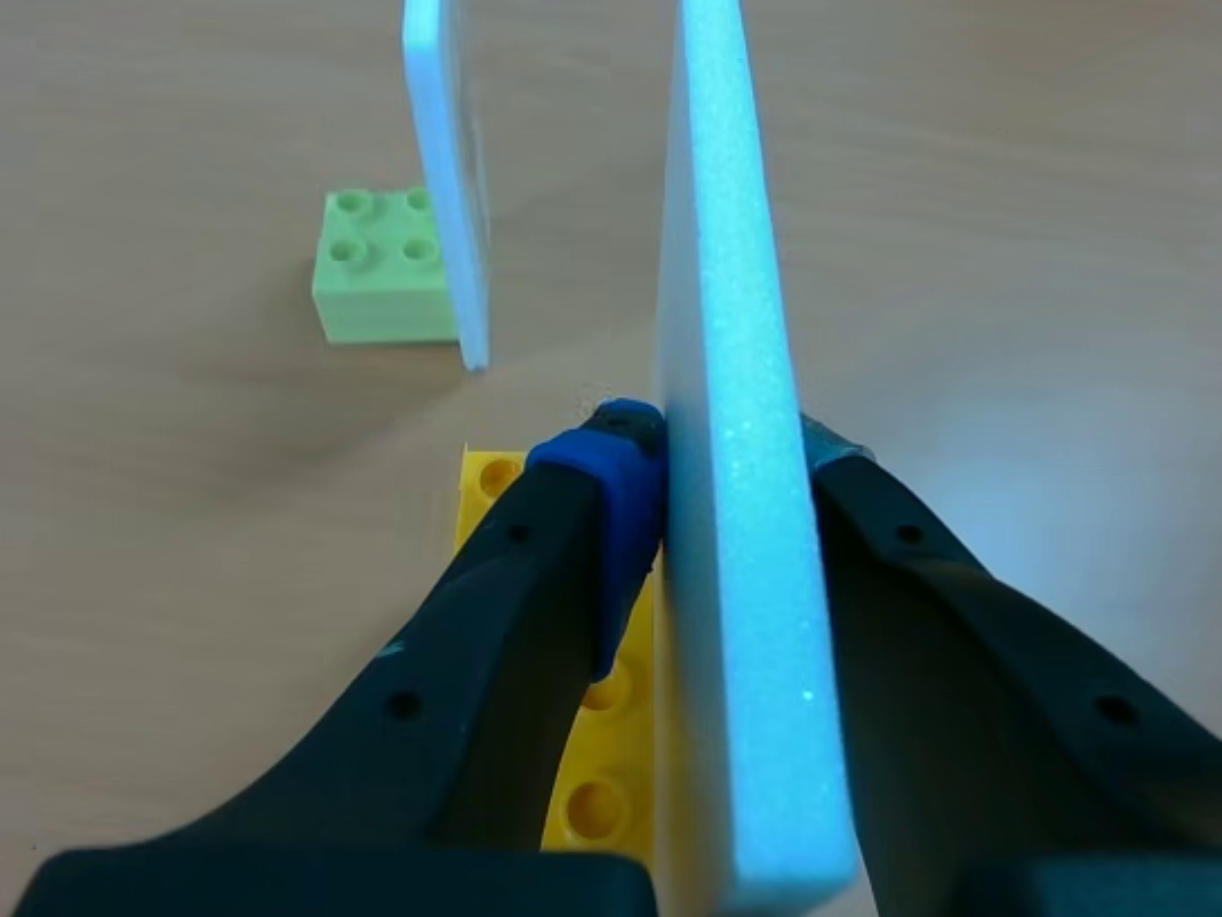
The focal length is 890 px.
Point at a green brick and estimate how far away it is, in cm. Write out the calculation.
Position in the image: (378, 279)
Opposite edges: (384, 192), (384, 342)
Apparent size = 342 - 192 = 150 px
Physical size: about 3.5 cm
Distance = focal length * physical size / apparent size = 890 * 3.5 / 150 = 20.8 cm
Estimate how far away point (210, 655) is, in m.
0.163
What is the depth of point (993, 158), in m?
0.281
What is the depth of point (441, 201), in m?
0.157
